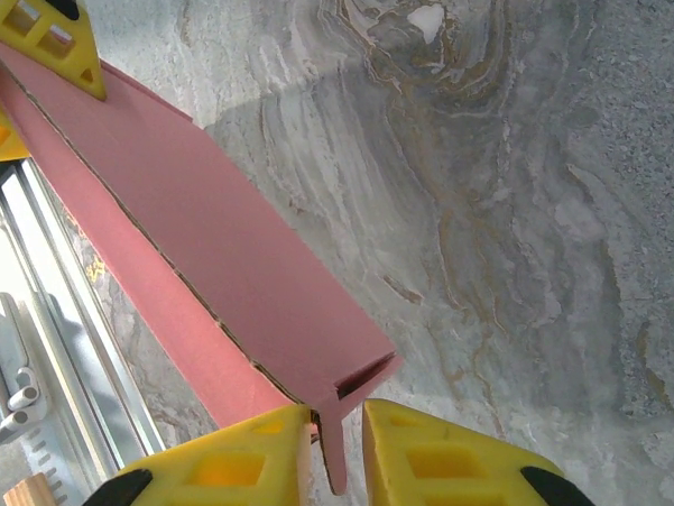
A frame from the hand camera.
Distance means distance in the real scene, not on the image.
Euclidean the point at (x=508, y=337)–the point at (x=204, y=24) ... 27.6 centimeters.
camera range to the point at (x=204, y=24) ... 29.6 centimeters.
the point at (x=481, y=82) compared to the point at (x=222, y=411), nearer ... The point at (x=222, y=411).
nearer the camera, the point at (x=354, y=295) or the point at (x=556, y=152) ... The point at (x=556, y=152).
